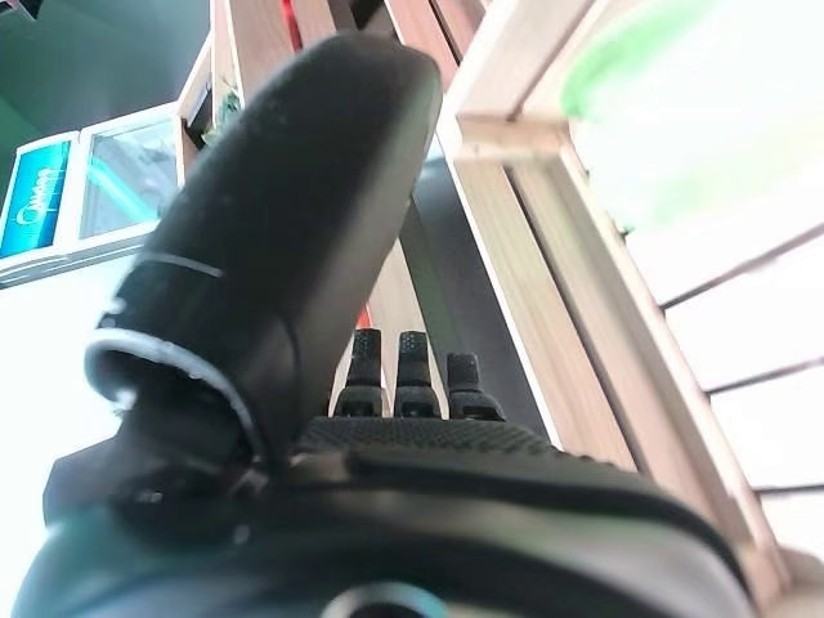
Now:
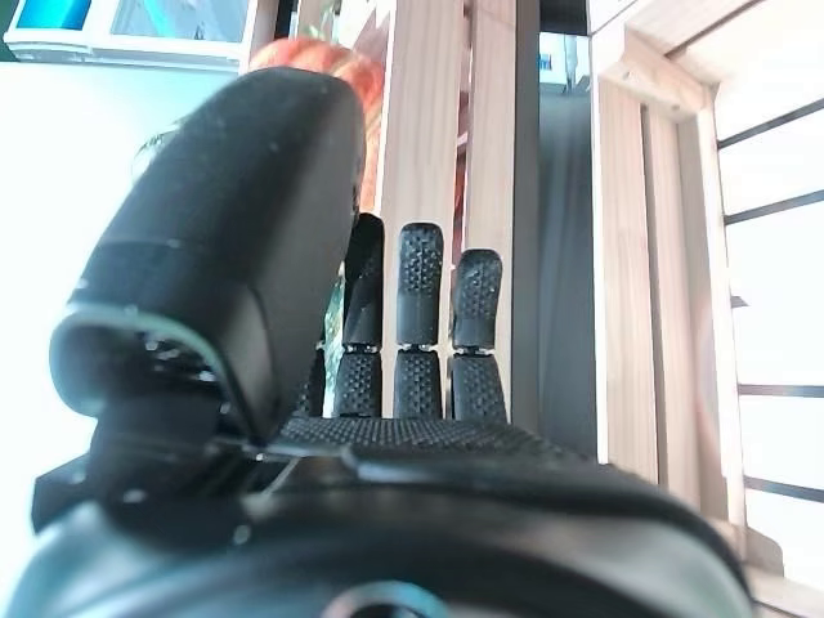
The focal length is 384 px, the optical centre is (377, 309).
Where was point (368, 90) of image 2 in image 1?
hidden
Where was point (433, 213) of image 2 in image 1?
hidden
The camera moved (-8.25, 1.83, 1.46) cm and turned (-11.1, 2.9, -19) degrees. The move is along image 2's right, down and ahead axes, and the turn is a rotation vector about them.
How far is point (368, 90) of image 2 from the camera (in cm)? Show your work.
Same point in image 1: hidden, so can't triangulate
Depth ≈ 30.0 cm
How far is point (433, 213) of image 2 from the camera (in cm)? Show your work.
Same point in image 1: hidden, so can't triangulate
Depth ≈ 29.4 cm
